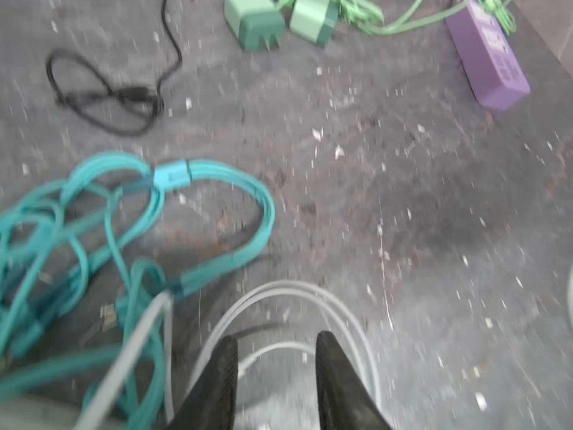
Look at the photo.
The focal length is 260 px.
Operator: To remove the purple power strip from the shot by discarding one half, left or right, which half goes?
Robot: Right
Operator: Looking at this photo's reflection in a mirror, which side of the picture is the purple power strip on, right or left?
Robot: Left
